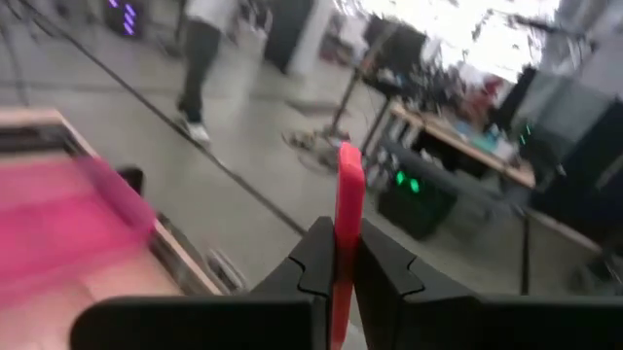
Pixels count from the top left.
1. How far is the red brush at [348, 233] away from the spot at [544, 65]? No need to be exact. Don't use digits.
Thirteen feet.
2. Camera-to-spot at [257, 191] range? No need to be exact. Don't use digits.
Nine feet.
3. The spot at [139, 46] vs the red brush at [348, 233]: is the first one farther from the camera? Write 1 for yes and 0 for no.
1
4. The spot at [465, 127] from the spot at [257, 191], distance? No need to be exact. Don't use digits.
Seven feet.
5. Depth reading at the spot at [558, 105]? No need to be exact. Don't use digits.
Eleven feet.
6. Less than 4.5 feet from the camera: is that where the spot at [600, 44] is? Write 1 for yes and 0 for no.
0
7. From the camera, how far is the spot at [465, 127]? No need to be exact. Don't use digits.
Ten feet.
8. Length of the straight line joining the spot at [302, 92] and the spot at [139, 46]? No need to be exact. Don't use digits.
Eight feet.
